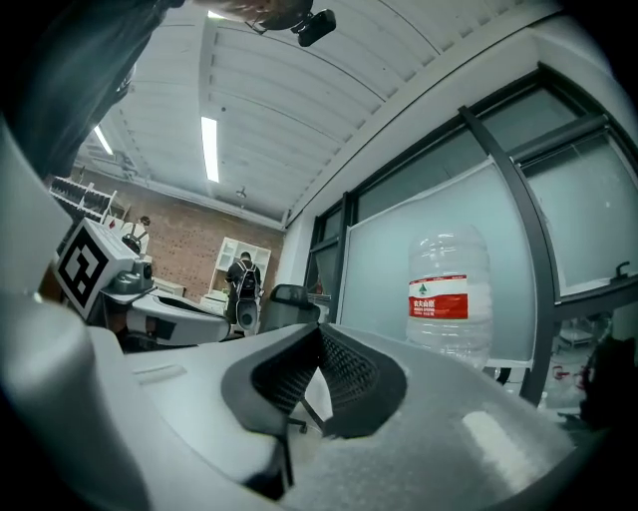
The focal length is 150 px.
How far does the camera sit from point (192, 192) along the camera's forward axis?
8.214 ft

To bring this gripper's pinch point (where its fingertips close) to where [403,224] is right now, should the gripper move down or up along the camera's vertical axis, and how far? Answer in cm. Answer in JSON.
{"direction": "up", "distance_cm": 27.3}

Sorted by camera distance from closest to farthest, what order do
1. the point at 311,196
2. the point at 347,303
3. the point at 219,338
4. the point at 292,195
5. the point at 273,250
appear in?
the point at 219,338 → the point at 347,303 → the point at 311,196 → the point at 292,195 → the point at 273,250

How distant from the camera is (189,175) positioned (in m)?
2.078

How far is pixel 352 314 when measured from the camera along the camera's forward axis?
1.390 meters

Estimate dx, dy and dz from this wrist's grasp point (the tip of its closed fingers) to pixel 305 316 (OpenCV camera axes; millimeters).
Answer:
(-112, 468, 1013)

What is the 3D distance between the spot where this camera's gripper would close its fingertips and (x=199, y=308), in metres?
0.141

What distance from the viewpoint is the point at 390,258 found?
1.193m

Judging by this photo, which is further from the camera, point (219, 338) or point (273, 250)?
point (273, 250)

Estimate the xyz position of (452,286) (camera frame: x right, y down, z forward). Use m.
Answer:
(0.284, 0.079, 0.261)

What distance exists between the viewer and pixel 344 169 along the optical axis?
166.3 centimetres

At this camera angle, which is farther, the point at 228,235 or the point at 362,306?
the point at 228,235

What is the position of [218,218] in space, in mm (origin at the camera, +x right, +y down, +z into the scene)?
(-2148, -681, 2794)

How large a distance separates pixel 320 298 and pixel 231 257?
1924 mm

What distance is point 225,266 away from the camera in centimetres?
256.2

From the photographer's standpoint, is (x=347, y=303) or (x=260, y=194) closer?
(x=347, y=303)

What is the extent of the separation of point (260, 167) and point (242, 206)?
107.7 cm

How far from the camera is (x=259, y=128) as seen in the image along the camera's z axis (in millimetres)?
1429

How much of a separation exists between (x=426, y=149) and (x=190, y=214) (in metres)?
3.940

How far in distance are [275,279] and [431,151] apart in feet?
10.449

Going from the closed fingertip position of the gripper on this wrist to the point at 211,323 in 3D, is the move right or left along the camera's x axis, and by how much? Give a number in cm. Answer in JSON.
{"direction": "left", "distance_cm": 10.7}

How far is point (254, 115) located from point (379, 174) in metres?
1.568

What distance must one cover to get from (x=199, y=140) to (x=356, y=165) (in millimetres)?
2132

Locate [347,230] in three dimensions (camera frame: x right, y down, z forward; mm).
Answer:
(329, -250, 1827)

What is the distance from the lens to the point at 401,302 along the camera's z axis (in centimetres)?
99.3

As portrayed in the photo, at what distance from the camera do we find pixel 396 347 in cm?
6.5

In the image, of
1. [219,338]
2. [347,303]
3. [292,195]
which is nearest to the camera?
[219,338]
